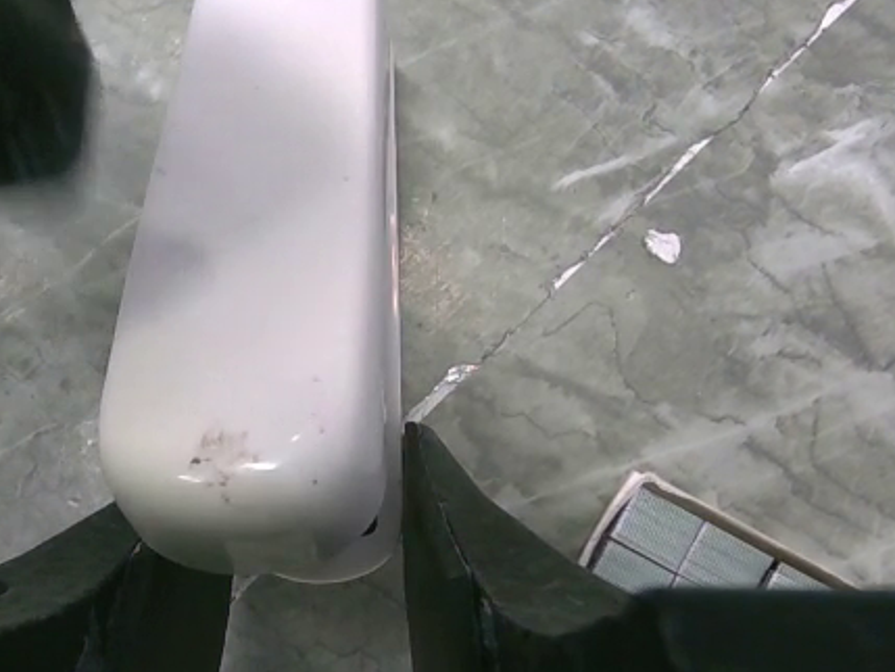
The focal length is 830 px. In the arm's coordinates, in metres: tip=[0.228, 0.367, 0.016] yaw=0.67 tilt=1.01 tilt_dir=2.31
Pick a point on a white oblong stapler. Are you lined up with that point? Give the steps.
White oblong stapler: at (253, 412)
Spot straight below the gripper: (319, 446)
Gap right in the picture: about 0.004 m
Gap up in the picture: about 0.002 m
Picture right, in the arm's axes = (cos(yaw), sin(yaw)) = (cos(0.67), sin(0.67)) = (0.784, 0.621)
Picture up, in the arm's axes = (-sin(yaw), cos(yaw)) = (-0.621, 0.784)
Move = gap right * picture right + gap up * picture up = 0.004 * (0.784, 0.621) + 0.002 * (-0.621, 0.784) = (0.002, 0.004) m
New position = tip + move = (0.228, 0.367) + (0.002, 0.004) = (0.230, 0.371) m
Distance to move = sqrt(0.002^2 + 0.004^2) = 0.004 m
Lined up (within 0.02 m)? 0.004 < 0.02, so yes
